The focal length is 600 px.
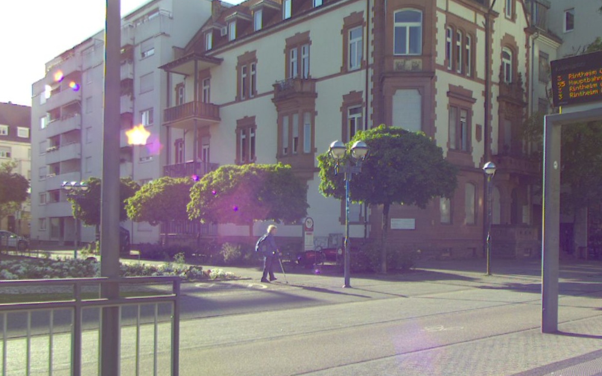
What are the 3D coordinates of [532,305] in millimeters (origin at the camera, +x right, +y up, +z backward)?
(4254, -2096, -11079)

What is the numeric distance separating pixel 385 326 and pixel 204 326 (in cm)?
280

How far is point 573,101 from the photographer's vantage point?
26.3ft

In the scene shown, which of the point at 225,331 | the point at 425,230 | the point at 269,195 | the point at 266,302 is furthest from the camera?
the point at 425,230

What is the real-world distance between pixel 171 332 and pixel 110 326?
1.60 meters

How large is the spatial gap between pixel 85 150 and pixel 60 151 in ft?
16.6

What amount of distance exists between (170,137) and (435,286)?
34.9 metres

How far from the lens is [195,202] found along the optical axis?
27069 millimetres

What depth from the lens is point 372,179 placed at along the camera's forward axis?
21.1 meters

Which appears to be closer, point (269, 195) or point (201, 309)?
point (201, 309)

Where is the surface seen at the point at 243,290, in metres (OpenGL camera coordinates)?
(-1.36, -2.37, -14.19)

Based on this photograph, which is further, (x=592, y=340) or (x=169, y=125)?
(x=169, y=125)

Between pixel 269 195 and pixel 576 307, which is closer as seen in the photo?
pixel 576 307

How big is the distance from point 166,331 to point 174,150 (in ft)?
124

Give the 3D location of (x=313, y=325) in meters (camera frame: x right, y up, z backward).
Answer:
(0.19, -1.97, -8.80)

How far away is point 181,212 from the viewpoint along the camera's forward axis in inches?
1277

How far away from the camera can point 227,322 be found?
951cm

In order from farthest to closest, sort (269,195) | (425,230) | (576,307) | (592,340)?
(425,230), (269,195), (576,307), (592,340)

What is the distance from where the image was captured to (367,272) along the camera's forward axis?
2139cm

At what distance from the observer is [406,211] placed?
99.5ft

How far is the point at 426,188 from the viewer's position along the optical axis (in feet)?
74.4

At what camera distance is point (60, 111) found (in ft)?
201

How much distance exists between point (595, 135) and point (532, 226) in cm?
548
